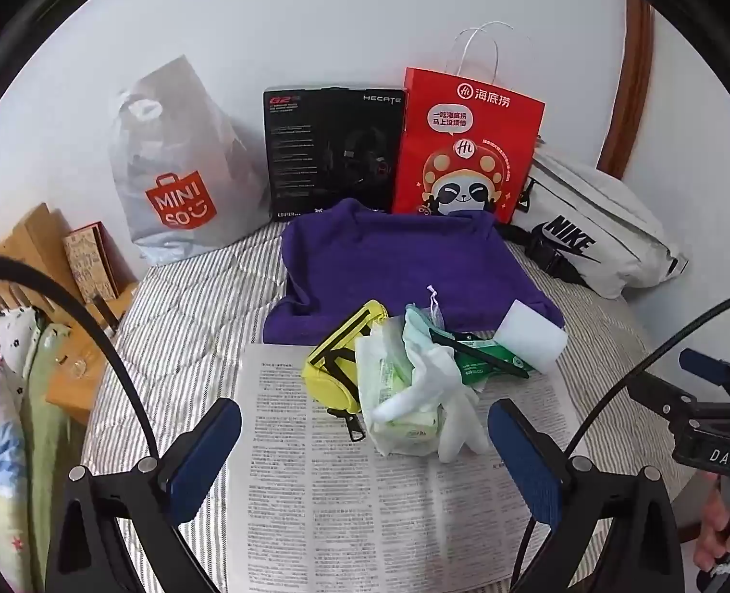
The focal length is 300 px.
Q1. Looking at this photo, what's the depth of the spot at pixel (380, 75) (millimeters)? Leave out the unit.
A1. 402

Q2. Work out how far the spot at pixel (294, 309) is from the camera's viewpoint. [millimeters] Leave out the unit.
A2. 317

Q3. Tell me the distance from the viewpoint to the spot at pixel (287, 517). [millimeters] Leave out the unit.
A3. 192

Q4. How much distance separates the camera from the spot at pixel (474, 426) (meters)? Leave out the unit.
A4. 0.24

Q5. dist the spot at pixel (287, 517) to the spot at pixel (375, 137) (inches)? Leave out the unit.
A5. 19

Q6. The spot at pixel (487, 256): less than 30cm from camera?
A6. no

